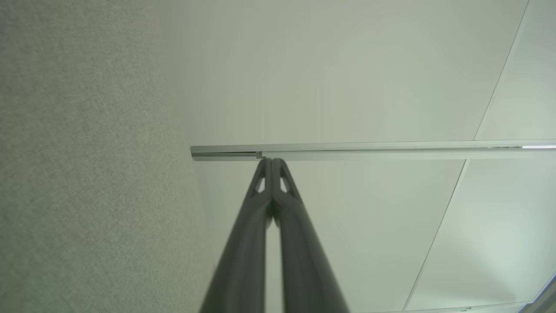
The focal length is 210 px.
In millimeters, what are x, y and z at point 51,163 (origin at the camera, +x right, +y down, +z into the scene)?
(-165, 13, 146)

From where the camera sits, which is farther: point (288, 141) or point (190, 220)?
point (288, 141)

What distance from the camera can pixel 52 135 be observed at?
148 mm

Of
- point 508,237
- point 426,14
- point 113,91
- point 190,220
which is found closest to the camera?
point 113,91

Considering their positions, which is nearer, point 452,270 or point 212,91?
point 212,91

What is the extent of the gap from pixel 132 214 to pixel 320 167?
2.167 ft

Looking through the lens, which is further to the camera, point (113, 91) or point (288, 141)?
point (288, 141)

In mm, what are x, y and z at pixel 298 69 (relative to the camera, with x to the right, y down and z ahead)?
(61, -237, 651)

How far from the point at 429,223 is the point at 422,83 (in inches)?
25.09

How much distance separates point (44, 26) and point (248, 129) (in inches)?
23.33

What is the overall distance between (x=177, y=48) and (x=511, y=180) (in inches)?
52.85

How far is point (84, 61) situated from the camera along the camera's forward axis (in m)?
0.18

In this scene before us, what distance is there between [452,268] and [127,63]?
1.52 metres

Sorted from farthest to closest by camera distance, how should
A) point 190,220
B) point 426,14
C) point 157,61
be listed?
1. point 426,14
2. point 190,220
3. point 157,61

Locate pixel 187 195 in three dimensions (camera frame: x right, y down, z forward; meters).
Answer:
(-0.170, 0.091, 0.397)

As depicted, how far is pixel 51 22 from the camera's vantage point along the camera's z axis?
14.8 cm

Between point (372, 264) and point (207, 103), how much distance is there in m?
1.06

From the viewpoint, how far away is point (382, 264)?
1027mm

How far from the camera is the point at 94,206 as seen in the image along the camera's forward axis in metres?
0.18

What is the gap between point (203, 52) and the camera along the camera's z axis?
2.047ft

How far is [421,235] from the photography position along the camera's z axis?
95.4 centimetres

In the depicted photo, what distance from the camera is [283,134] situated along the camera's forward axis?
2.436 ft

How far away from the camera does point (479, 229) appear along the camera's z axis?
936 millimetres
